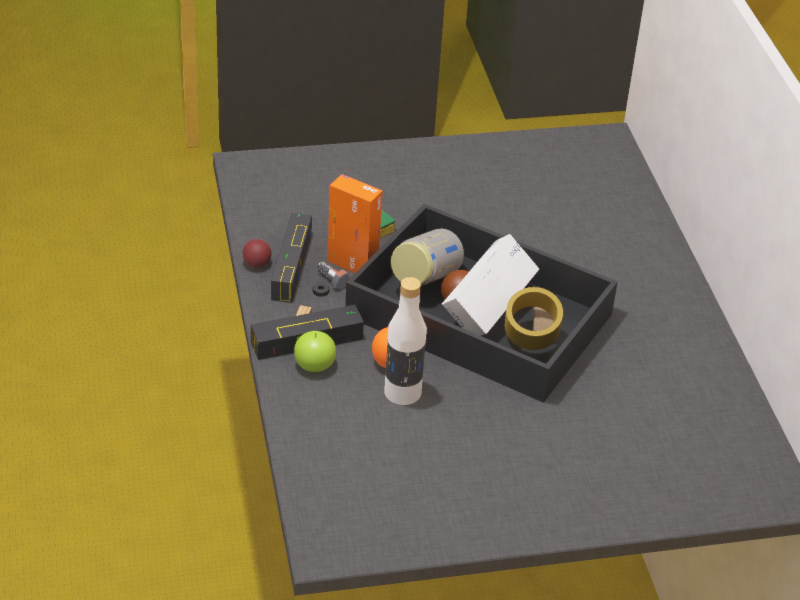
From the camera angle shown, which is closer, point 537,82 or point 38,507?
point 38,507

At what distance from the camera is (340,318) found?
9.169 ft

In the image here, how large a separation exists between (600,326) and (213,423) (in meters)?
1.160

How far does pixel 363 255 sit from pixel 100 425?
1.044m

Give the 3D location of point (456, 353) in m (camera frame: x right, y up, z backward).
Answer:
(0.093, -0.088, -2.769)

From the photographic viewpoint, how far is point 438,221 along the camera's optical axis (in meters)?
2.979

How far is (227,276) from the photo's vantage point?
13.431 ft

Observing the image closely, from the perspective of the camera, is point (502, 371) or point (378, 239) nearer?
point (502, 371)

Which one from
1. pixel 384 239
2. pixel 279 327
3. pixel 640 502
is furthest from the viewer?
pixel 384 239

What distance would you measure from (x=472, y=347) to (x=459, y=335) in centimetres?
2.9

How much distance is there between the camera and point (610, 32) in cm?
453.0

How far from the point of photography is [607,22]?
4.506 m

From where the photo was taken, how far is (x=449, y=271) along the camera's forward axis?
9.506ft

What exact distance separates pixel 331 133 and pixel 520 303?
171.7 cm

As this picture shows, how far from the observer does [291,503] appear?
253.4 cm

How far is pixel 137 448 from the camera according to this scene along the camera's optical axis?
3.646 meters

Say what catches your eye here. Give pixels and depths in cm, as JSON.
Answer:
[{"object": "bottle", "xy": [406, 347], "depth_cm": 262.4}]

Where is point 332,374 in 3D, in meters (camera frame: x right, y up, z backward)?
(-0.110, -0.122, -2.751)
